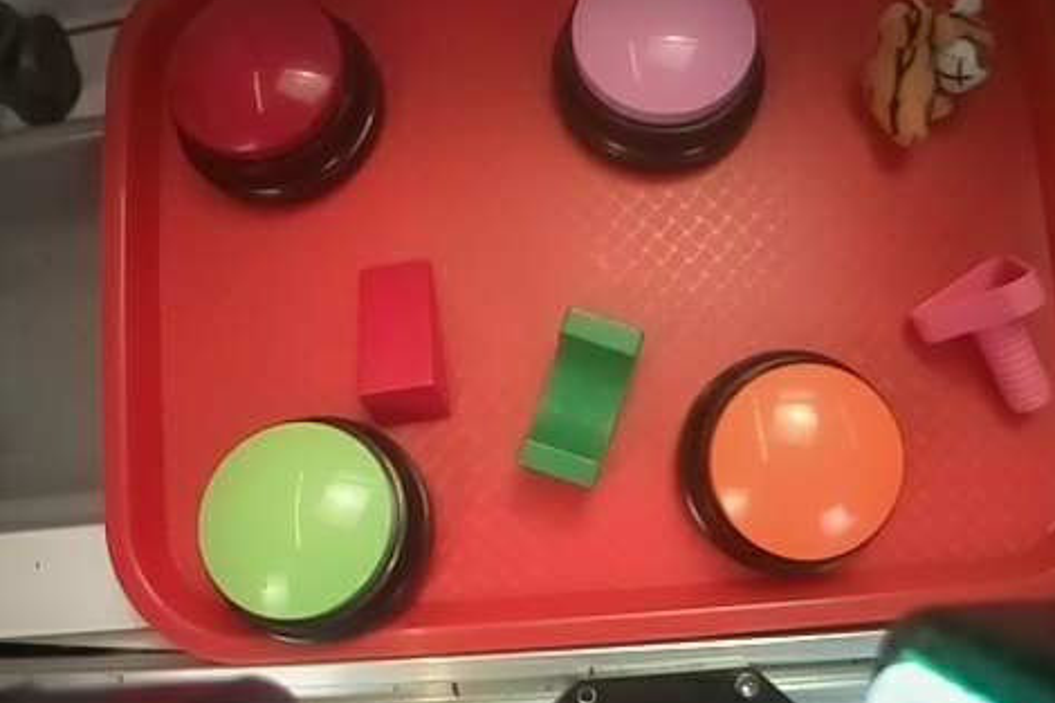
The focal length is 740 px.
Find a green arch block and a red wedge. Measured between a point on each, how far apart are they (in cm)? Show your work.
Green arch block: pixel (582, 398), depth: about 28.8 cm
Red wedge: pixel (402, 335), depth: about 28.9 cm
Offset across the image: about 7.5 cm
Depth offset = 28.9 - 28.8 = 0.1 cm
Straight-line distance = sqrt(offset across the image^2 + depth offset^2) = sqrt(7.5^2 + 0.1^2) = 7.5 cm
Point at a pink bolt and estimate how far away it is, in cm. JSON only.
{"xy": [991, 322], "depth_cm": 27.9}
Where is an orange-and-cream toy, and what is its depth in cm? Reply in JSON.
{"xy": [925, 64], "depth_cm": 29.3}
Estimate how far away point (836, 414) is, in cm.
26.8
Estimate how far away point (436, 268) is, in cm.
31.0
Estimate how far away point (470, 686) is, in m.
0.300
